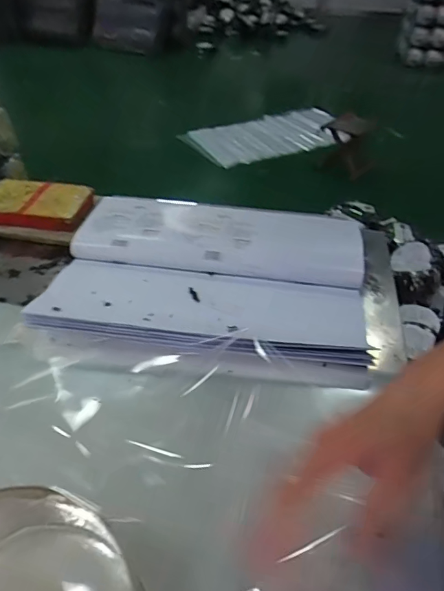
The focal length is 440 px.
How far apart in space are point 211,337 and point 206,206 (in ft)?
1.06

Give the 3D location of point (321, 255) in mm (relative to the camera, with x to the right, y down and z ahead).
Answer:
(171, -68, 755)

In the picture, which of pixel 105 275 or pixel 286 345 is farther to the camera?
pixel 105 275

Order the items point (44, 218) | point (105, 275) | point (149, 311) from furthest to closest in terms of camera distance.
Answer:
point (44, 218)
point (105, 275)
point (149, 311)

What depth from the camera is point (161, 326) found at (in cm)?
59.9

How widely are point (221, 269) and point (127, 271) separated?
0.16 meters

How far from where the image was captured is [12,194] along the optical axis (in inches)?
32.61

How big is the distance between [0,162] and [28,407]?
1484 mm

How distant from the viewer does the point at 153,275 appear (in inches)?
28.63

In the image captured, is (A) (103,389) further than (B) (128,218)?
No

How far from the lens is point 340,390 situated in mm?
592

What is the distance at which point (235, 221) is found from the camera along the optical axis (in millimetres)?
798

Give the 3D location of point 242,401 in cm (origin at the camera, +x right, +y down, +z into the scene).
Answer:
(2.8, 14.6, 60.6)

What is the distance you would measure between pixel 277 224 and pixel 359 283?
0.17m

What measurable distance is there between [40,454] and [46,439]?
0.067ft

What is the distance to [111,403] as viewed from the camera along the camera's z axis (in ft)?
2.00

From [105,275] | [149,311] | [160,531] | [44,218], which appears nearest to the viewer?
[160,531]

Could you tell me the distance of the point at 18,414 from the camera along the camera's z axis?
587mm

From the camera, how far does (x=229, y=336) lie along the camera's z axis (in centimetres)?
59.6

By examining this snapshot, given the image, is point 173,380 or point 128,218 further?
point 128,218

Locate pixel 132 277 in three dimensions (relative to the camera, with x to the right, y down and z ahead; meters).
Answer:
(-0.145, -0.029, 0.713)

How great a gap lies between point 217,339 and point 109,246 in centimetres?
29.2

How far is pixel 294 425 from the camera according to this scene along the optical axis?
60.5cm
